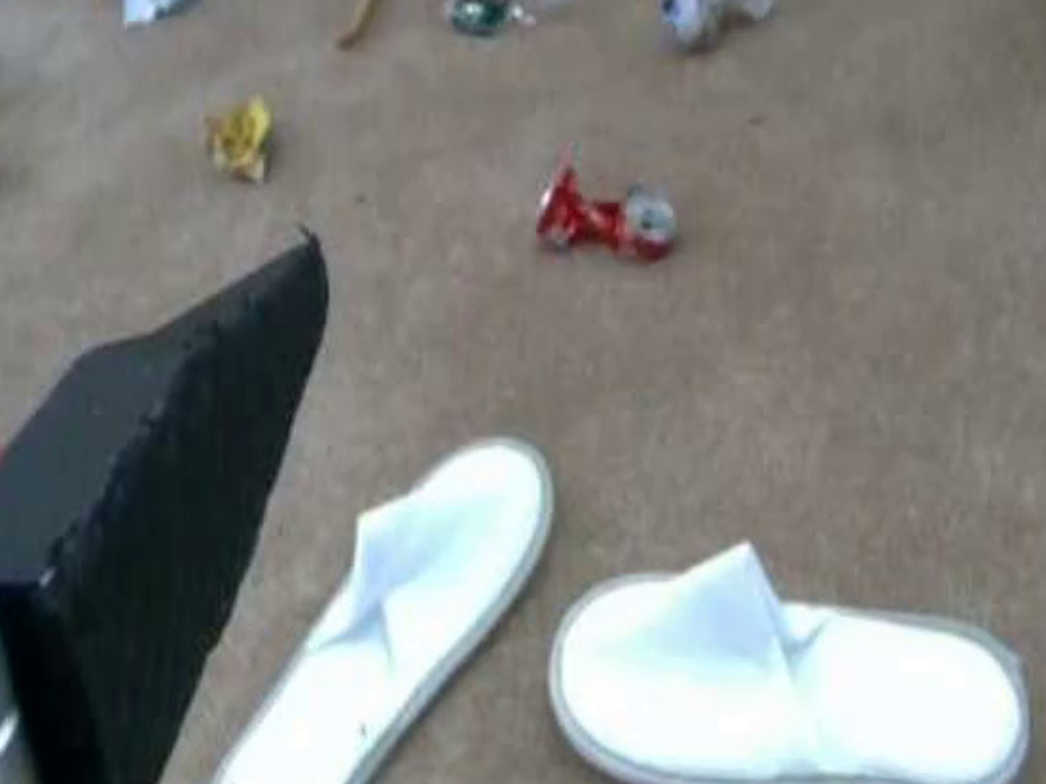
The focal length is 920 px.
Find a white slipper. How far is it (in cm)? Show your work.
Position in the image: (448, 555)
Opposite edges: (323, 614), (431, 700)
Span in pixels = sqrt((431 - 323)^2 + (700 - 614)^2) = 138 px
Physical span: about 9.0 cm
Depth = focal length * physical span / span in pixels = 920 * 9.0 / 138 = 60.0 cm
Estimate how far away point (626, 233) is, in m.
0.816
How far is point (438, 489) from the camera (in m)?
0.650
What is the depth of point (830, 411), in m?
0.694
